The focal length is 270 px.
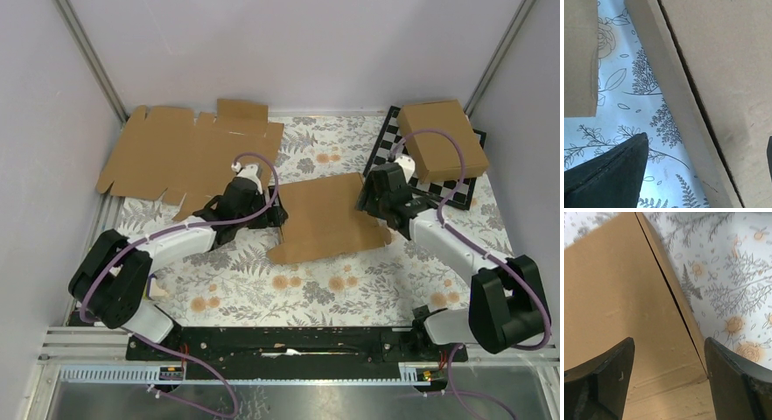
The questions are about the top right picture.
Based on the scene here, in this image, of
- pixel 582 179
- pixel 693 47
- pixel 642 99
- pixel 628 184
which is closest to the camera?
pixel 582 179

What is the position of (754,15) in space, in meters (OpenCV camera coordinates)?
(0.055, -0.057, 0.165)

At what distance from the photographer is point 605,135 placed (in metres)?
0.202

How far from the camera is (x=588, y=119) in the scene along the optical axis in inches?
7.82

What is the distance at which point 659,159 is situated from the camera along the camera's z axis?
0.700ft

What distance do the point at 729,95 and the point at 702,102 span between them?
0.72 inches

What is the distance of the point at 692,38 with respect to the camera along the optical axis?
154 millimetres

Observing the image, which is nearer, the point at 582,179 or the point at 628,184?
the point at 582,179

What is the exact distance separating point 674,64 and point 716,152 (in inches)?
2.29

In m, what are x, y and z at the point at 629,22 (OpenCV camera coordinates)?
(-0.027, -0.060, 0.205)

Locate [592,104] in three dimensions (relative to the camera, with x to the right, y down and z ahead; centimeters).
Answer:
(-4.6, 0.0, 17.7)

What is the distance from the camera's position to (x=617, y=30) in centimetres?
20.3

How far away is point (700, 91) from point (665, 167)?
3.37 inches

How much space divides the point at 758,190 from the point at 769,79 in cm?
7.3

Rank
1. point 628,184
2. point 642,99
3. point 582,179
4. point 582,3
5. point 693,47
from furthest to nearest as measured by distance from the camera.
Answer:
point 642,99 > point 582,3 > point 693,47 > point 628,184 > point 582,179

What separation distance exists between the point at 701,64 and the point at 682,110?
3.5 centimetres

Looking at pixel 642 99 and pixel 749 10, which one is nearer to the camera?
pixel 749 10

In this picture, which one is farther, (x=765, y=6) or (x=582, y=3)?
(x=582, y=3)

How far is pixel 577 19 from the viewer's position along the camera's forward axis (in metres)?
0.187

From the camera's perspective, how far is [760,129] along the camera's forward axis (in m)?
0.166

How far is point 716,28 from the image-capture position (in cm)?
15.8

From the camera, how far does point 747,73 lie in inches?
6.42

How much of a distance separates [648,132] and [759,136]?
0.282 feet
